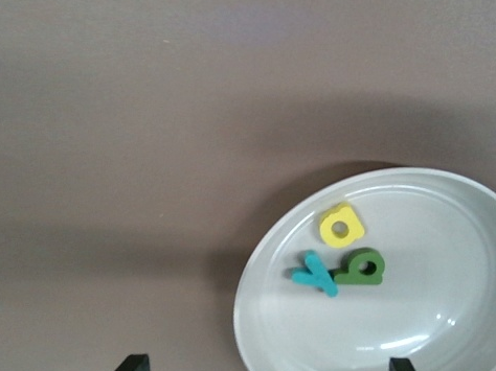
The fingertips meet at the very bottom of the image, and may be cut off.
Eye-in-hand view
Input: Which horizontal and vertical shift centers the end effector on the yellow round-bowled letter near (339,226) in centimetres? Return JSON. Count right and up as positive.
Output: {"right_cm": 3.6, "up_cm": 4.5}
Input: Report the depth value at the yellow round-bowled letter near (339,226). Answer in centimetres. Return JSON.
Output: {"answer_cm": 25.1}
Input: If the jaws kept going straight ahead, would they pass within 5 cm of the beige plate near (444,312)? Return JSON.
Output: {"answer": false}
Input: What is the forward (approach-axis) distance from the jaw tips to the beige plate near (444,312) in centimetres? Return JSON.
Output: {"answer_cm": 12.1}
